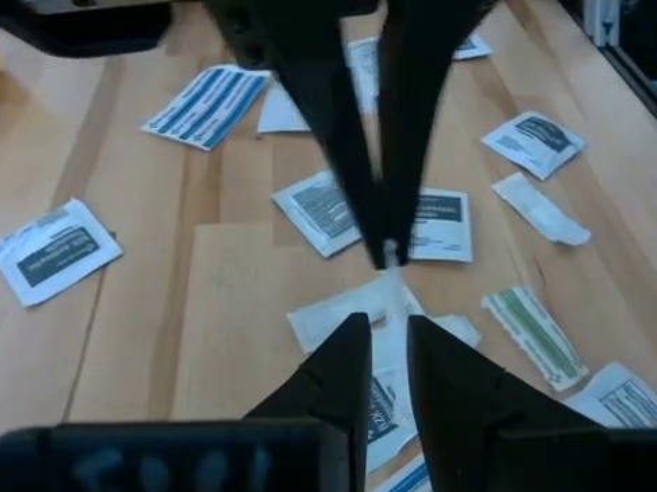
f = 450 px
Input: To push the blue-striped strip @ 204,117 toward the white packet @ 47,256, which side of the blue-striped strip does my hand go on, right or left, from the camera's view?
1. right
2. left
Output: 1
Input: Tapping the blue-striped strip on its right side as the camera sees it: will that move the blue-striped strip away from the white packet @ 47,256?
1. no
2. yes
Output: 1
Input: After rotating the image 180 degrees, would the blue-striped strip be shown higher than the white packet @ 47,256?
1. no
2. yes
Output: 1
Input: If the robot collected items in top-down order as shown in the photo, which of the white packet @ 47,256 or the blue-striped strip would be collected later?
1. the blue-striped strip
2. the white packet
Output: 2
